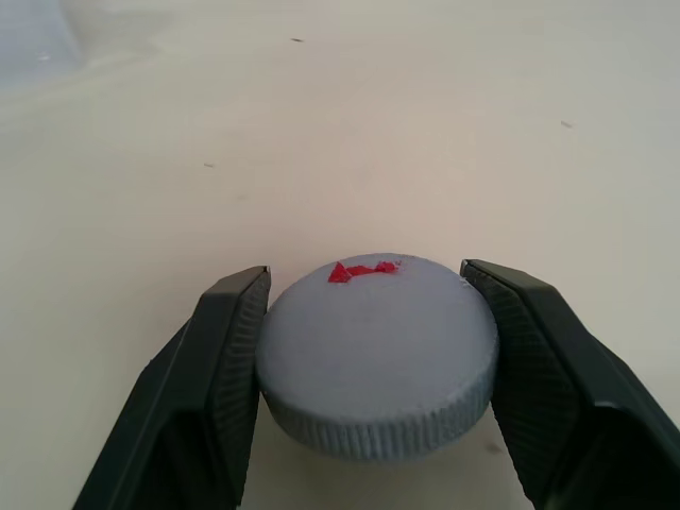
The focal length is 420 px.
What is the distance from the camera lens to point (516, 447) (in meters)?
0.071

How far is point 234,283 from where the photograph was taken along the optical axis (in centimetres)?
8.4

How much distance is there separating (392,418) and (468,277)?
0.042m

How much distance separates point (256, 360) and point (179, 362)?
0.018 metres

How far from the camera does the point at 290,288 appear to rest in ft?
0.297

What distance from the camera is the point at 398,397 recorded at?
2.57 inches

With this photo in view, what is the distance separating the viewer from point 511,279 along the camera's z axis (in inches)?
3.10

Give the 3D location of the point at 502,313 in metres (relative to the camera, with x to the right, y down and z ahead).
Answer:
(0.031, 0.012, 0.078)

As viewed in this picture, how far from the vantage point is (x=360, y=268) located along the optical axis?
0.301 ft

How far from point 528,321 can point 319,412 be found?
3.7 cm

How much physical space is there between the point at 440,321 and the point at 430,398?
17mm

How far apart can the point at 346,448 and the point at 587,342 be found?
40 millimetres

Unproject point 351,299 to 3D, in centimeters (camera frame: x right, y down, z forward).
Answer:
(0.3, 0.9, 8.4)

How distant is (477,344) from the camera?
0.241ft

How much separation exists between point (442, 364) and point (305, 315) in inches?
1.08

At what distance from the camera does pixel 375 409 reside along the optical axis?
64mm

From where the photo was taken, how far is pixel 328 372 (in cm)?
7.1

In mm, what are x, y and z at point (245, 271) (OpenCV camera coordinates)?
(-20, 4, 92)
